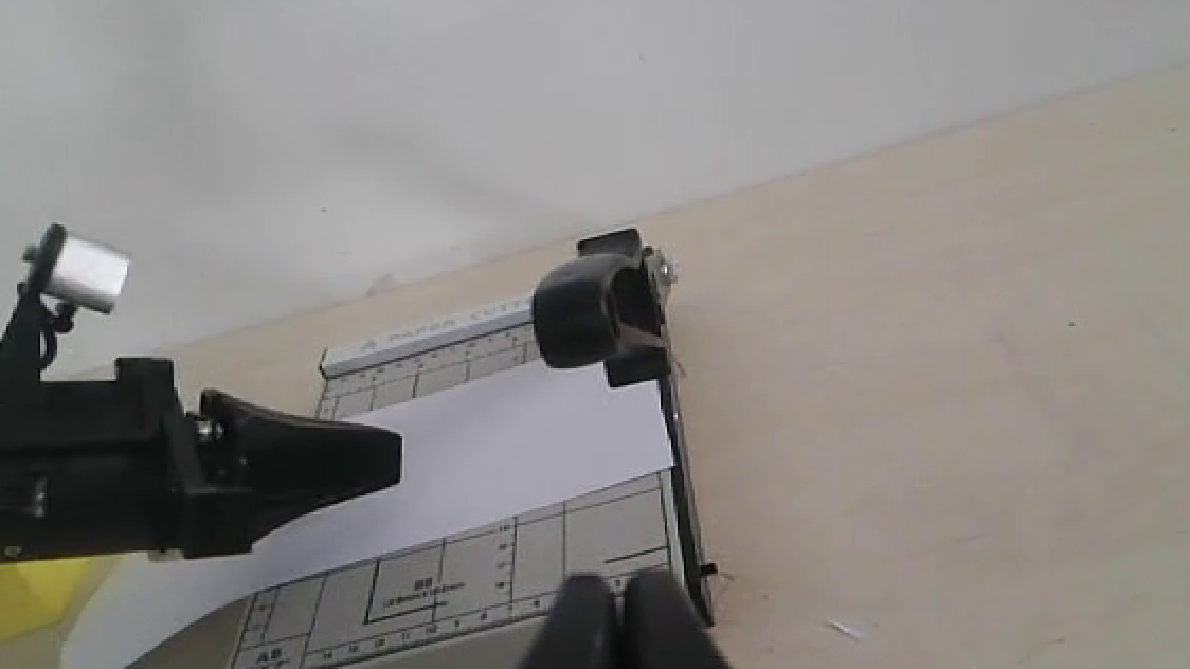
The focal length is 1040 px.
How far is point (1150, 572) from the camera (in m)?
0.352
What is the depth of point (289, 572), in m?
0.428
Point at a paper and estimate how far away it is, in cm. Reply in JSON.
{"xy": [511, 443], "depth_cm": 45.4}
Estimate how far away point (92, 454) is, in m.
0.343
